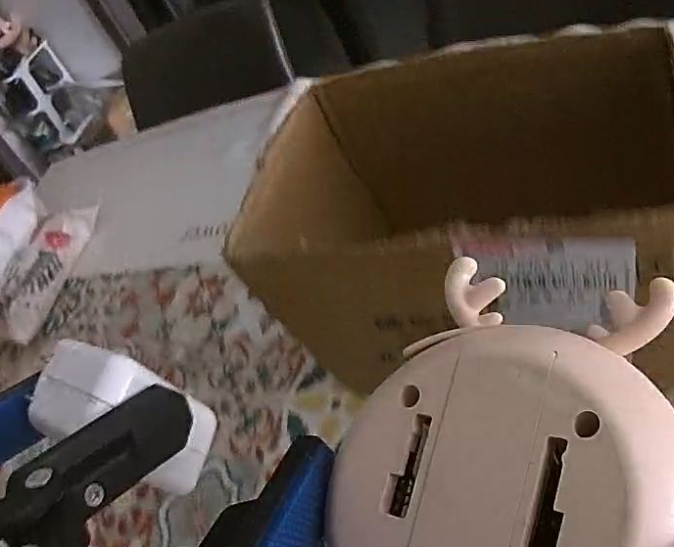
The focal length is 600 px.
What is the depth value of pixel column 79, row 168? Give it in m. 1.005 m.
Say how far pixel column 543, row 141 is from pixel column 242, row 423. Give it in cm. 29.4 cm.
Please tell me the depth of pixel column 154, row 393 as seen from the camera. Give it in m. 0.148 m.
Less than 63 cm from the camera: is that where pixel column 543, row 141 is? Yes.
